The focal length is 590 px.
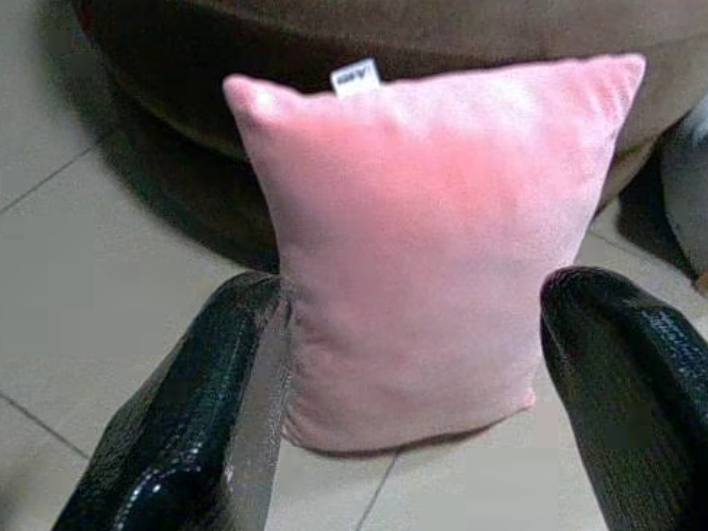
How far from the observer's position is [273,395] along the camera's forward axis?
0.09m

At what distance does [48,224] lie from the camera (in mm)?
760

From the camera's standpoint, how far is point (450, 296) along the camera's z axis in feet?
1.37

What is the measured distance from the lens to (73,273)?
71.7 centimetres

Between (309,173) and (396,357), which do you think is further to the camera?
(396,357)

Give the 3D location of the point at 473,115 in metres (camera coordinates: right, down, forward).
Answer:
(0.078, -0.099, 0.380)

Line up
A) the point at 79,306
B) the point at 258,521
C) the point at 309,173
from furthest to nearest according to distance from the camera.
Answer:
the point at 79,306
the point at 309,173
the point at 258,521

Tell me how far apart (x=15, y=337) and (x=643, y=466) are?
0.72 m

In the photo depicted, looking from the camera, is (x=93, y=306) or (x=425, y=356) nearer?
(x=425, y=356)

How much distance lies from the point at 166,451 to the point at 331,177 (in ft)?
1.06

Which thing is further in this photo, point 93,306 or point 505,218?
point 93,306

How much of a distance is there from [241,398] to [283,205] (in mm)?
340

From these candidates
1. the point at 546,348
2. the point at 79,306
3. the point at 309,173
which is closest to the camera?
the point at 546,348

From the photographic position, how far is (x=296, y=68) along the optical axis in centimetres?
43.9

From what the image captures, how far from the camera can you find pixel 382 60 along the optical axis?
420 millimetres

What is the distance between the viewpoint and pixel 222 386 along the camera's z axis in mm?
68

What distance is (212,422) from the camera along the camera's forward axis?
64mm

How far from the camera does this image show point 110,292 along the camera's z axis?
0.70m

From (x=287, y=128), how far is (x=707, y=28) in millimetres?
397

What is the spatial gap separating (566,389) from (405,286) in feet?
1.02

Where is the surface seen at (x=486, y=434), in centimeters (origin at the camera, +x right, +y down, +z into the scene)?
(13.9, 17.6, 62.4)

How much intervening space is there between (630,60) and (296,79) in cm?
24.1

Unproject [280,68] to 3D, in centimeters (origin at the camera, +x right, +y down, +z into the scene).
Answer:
(-5.6, -15.0, 44.3)
